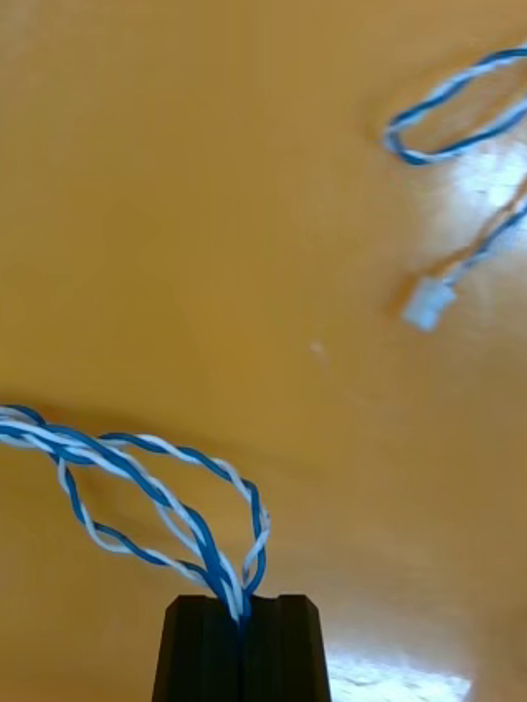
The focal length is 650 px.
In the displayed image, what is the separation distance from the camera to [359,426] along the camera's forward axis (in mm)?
123

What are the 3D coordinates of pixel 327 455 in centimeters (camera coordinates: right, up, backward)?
(1.2, -1.9, -12.4)

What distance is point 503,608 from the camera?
0.143 m

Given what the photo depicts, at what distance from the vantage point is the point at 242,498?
0.123 metres

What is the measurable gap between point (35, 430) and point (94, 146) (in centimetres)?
4.8

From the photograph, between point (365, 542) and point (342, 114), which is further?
point (365, 542)

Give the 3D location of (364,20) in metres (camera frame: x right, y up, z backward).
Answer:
(0.016, 0.052, -0.099)

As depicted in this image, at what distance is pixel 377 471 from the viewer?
12.7cm

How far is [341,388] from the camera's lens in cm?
12.0

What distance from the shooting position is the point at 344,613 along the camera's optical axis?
136 mm

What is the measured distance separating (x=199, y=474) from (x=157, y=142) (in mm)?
59

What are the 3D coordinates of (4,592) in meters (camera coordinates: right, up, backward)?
(-0.048, -0.044, -0.122)

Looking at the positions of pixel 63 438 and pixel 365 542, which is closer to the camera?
pixel 63 438

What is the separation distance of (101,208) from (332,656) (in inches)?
3.99

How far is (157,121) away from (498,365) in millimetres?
75

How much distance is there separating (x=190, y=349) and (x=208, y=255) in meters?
0.017

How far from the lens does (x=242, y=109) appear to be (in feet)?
0.332

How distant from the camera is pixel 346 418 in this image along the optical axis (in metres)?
0.122

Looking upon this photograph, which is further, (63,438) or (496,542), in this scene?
(496,542)

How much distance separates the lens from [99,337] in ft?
0.359
